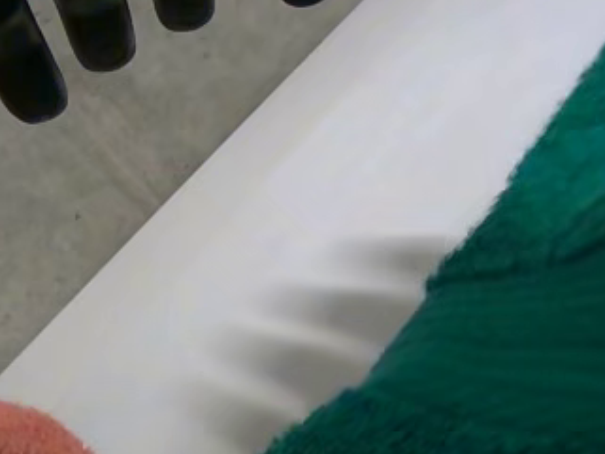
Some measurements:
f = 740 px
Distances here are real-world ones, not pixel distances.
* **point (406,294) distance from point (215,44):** 41.6 centimetres
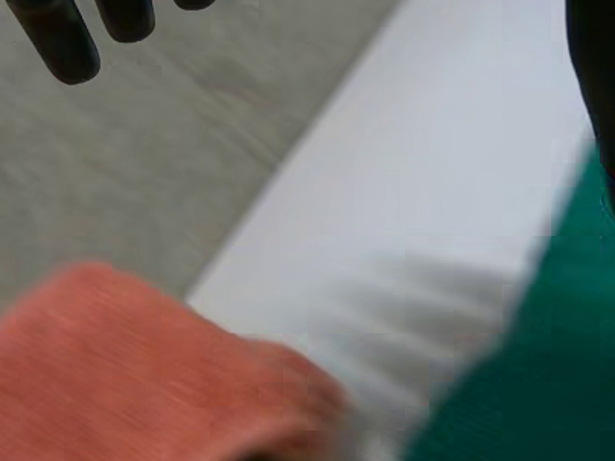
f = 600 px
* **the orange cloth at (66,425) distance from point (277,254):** 27.9 centimetres
